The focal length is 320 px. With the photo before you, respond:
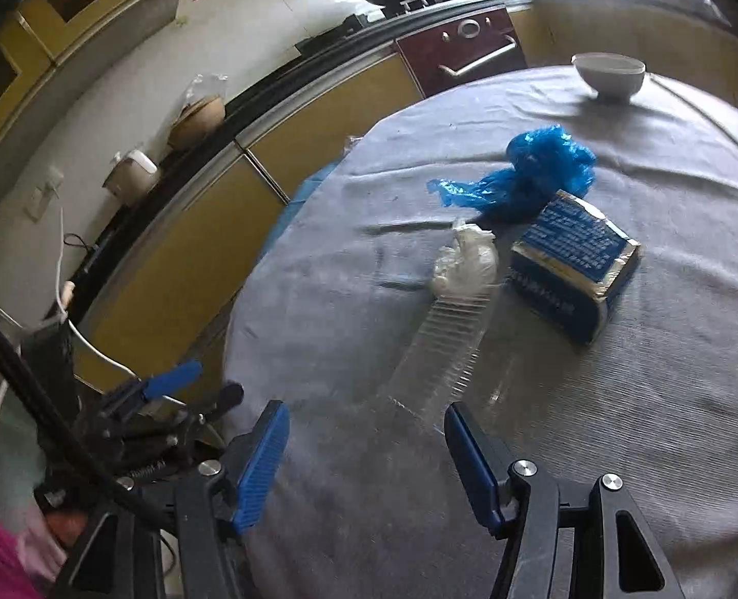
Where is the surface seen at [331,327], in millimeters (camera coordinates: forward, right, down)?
(257, -30, 23)

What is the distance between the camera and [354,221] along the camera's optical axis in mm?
340

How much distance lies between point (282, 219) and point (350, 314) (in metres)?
0.237

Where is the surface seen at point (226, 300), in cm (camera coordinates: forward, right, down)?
(56.9, -27.7, -0.1)

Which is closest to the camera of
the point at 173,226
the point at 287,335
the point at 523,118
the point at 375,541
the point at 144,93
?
the point at 375,541

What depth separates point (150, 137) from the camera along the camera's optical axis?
2.085 ft

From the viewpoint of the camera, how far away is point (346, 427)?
0.194 m

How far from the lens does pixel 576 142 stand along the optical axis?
0.833 feet

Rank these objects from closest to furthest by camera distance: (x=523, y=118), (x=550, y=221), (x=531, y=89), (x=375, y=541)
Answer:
(x=375, y=541), (x=550, y=221), (x=523, y=118), (x=531, y=89)

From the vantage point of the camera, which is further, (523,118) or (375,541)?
(523,118)

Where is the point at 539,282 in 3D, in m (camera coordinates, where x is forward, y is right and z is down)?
(0.162, 0.098, -0.011)

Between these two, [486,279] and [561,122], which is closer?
[486,279]

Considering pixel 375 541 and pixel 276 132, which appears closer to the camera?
pixel 375 541

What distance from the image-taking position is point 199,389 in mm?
583

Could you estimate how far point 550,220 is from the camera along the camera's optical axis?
164mm

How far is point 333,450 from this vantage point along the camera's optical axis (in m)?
0.187

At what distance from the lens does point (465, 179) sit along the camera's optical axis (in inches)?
11.60

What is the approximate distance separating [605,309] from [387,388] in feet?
0.462

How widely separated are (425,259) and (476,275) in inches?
2.89

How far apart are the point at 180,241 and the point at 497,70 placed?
0.952m

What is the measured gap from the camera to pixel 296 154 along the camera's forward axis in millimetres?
536

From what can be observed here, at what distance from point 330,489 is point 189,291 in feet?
1.578
